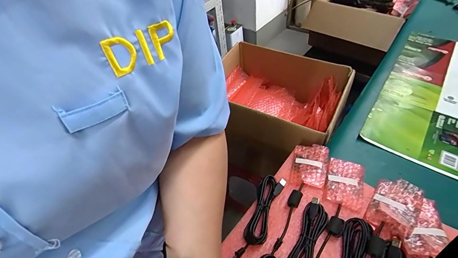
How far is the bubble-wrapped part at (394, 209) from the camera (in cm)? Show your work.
Opposite edges: (413, 184), (392, 235)
Physical size ≈ 10.1 cm
Apparent size = √((413 − 392)² + (235 − 184)²) = 55 px
Focal length ≈ 240 px
Distance = focal length × physical size ÷ apparent size = 240 × 10.1 ÷ 55 = 44.1 cm
